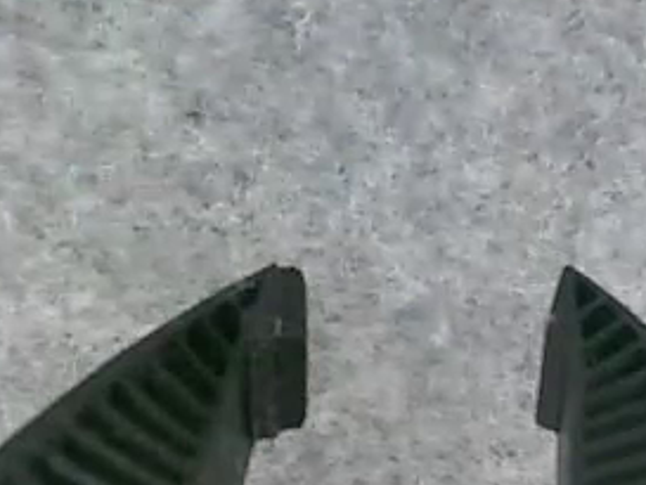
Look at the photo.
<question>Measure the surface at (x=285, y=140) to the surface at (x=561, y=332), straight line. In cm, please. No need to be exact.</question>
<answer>6 centimeters</answer>
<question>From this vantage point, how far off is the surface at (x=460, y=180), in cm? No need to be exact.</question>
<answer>17 centimeters</answer>
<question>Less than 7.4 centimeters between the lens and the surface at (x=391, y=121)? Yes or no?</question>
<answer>No</answer>
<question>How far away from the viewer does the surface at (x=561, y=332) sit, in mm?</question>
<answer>123 millimeters</answer>
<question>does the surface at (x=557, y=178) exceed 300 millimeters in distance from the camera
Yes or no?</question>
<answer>No</answer>
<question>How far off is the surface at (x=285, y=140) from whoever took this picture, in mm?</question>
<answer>170 millimeters</answer>
